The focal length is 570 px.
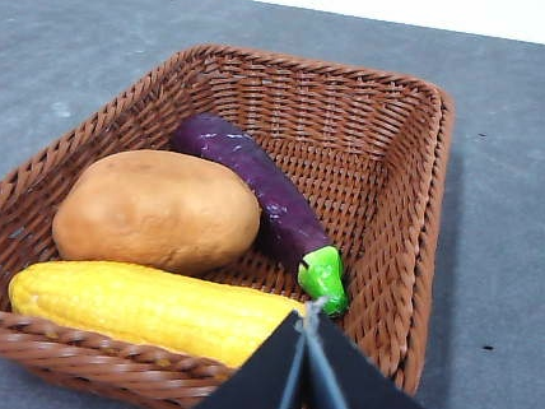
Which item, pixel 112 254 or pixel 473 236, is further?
pixel 473 236

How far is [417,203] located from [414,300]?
0.210 ft

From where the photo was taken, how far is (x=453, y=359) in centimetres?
27.4

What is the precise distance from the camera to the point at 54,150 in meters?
0.293

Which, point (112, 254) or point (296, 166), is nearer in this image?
point (112, 254)

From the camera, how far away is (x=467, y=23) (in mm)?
683

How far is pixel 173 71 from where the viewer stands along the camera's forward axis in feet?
1.272

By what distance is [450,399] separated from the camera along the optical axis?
0.839ft

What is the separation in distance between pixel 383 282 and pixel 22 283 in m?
0.149

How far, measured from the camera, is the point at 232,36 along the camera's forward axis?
2.046ft

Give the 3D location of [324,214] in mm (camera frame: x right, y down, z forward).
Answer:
(32, 6, 352)

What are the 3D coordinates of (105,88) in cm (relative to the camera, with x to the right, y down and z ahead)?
(-13.9, -9.7, 49.5)

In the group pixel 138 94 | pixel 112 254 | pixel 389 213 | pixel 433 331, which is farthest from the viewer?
pixel 138 94

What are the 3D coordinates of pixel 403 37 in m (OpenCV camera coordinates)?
(0.151, -0.193, 0.658)

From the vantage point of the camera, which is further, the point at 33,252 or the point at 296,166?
the point at 296,166

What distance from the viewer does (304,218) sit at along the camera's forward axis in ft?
0.951

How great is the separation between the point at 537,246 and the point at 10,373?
296 millimetres

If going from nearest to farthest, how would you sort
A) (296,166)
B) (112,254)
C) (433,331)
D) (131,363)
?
(131,363) → (112,254) → (433,331) → (296,166)

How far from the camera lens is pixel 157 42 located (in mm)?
589

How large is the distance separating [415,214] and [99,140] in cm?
17.3

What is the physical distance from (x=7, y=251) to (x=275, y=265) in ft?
0.413

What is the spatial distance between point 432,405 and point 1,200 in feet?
0.684

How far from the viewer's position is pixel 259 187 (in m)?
0.301
